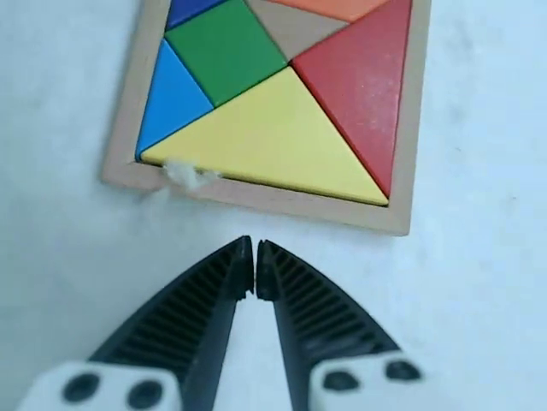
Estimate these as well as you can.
Question: Roughly how far is the white scrap at pixel <184, 175> from the surface at <403, 195> in the actual scene?
Answer: 3.7 inches

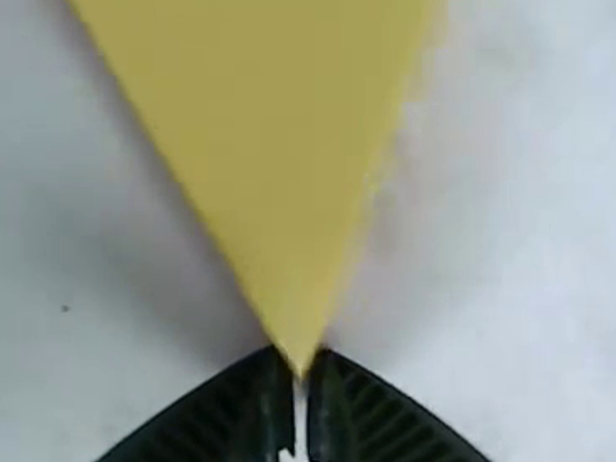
Question: Roughly how far is the surface at <213, 116> from the triangle at pixel <255, 79> in the actual scene?
Answer: 0.3 inches

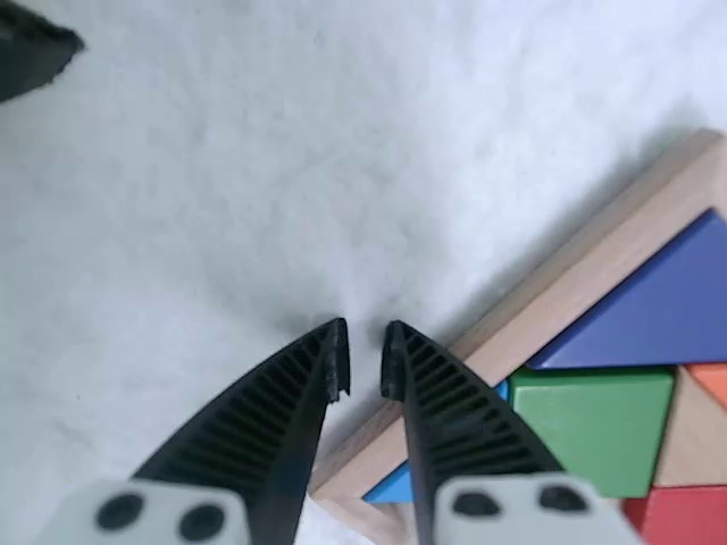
Question: Roughly how far is the surface at <686, 323> from the tray at pixel <569, 295> in the actual scene?
Answer: 1.1 inches

